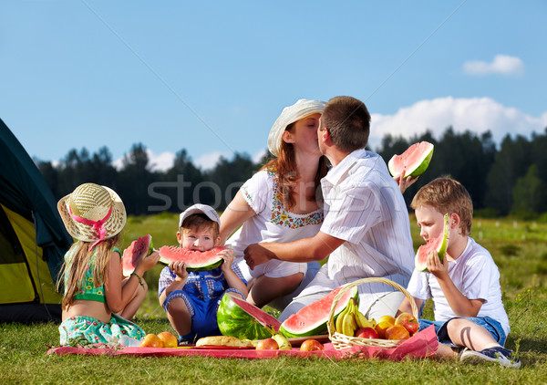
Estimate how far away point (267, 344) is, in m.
4.105
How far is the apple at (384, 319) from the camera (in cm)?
406.4
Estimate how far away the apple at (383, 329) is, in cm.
401.6
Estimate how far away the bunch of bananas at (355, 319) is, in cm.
395.5
